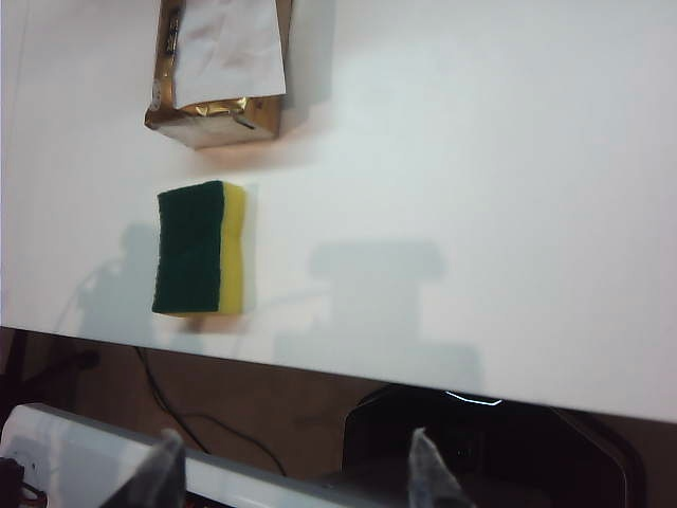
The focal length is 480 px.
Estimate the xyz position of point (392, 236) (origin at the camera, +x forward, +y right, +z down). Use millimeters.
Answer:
(319, 32, -11)

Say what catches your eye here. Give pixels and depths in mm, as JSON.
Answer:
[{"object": "sponge", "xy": [201, 250], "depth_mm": 371}]

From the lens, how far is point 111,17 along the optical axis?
0.532 metres

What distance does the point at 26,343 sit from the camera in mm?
2122

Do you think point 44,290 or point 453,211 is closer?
point 453,211

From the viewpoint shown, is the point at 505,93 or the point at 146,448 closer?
the point at 505,93

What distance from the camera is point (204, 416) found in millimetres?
1476

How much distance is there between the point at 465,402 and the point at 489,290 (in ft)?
2.432

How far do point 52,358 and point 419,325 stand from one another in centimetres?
215.6

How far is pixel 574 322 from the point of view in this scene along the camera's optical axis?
0.257 metres

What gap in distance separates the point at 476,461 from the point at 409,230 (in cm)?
74.1

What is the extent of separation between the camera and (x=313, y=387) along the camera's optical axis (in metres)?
1.288

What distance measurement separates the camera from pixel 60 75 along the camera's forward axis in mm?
574

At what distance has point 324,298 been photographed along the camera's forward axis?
34.2 cm

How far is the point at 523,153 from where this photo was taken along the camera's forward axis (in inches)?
11.09

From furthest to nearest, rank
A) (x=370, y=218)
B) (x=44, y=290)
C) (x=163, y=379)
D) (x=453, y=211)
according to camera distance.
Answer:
(x=163, y=379) > (x=44, y=290) > (x=370, y=218) > (x=453, y=211)

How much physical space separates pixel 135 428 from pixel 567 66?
1742 mm

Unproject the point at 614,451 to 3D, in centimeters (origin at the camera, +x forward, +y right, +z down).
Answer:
(82.0, 45.8, 33.8)
